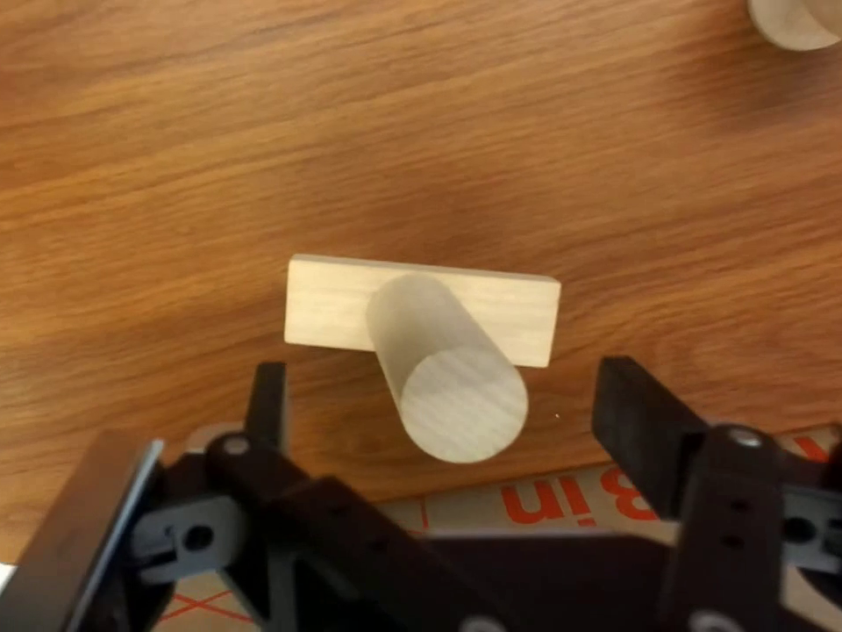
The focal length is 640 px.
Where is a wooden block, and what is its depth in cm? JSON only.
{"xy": [510, 301], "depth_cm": 21.0}
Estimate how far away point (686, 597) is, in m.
0.074
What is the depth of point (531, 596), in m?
0.084
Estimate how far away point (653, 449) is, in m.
0.136
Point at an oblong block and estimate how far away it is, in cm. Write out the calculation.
Position in the image: (456, 384)
Edges: (396, 406), (484, 332)
Size in the image = √((484 - 396)² + (406 - 332)²) = 115 px
Physical size ≈ 3.0 cm
Depth = focal length · physical size / size in the image = 640 · 3.0 / 115 = 16.7 cm
